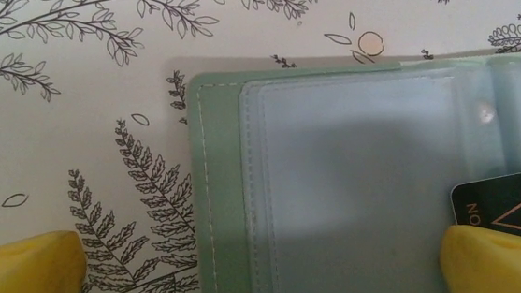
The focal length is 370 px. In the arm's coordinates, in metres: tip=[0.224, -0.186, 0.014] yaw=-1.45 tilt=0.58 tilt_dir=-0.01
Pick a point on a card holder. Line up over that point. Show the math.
Card holder: pixel (355, 157)
Going straight down, the gripper lands at: (262, 244)
Offset right in the image ~ 0.024 m
Offset up in the image ~ 0.022 m
Image right, in the arm's axes = (cos(yaw), sin(yaw)) = (cos(-1.45), sin(-1.45)) = (0.121, -0.993)
Image up, in the arm's axes = (-sin(yaw), cos(yaw)) = (0.993, 0.121)
Move = offset right * image right + offset up * image up = 0.024 * (0.121, -0.993) + 0.022 * (0.993, 0.121) = (0.025, -0.021) m
Goal = tip + move = (0.224, -0.186) + (0.025, -0.021) = (0.249, -0.207) m
Distance to move = sqrt(0.025**2 + (-0.021)**2) = 0.033 m
Lined up to begin with (within 0.02 m)? 0.033 >= 0.02, so no
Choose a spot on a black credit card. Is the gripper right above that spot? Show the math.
Black credit card: pixel (505, 203)
Going straight down, the gripper lands at: (262, 244)
Offset right in the image ~ 0.062 m
Offset up in the image ~ 0.010 m
Image right, in the arm's axes = (cos(yaw), sin(yaw)) = (cos(-1.45), sin(-1.45)) = (0.121, -0.993)
Image up, in the arm's axes = (-sin(yaw), cos(yaw)) = (0.993, 0.121)
Move = offset right * image right + offset up * image up = 0.062 * (0.121, -0.993) + 0.010 * (0.993, 0.121) = (0.017, -0.060) m
Goal = tip + move = (0.224, -0.186) + (0.017, -0.060) = (0.241, -0.246) m
Distance to move = sqrt(0.017**2 + (-0.060)**2) = 0.062 m
Lined up (within 0.02 m)? 0.062 >= 0.02, so no
